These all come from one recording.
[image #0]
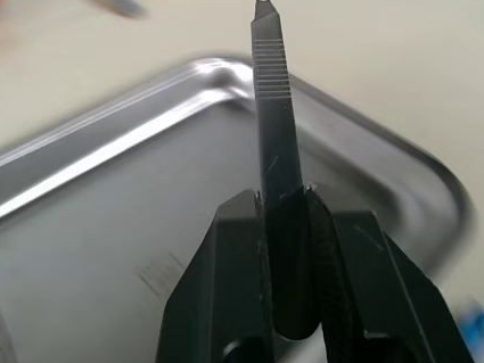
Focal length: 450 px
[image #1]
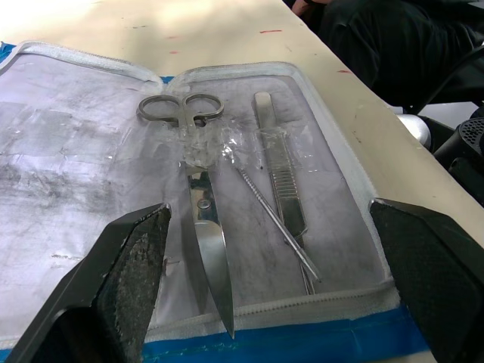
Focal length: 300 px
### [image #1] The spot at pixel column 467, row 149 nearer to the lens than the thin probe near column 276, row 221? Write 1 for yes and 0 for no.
0

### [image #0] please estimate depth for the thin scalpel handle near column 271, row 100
0.111 meters

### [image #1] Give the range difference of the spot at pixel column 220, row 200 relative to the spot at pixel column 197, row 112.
-0.041 meters

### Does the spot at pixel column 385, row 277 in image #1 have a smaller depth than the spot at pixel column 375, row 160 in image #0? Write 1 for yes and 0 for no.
1

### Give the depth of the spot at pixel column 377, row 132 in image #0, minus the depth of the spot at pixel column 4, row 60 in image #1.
0.125 meters

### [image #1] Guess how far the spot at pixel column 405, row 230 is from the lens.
0.079 meters

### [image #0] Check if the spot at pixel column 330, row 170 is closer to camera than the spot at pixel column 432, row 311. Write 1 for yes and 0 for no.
0

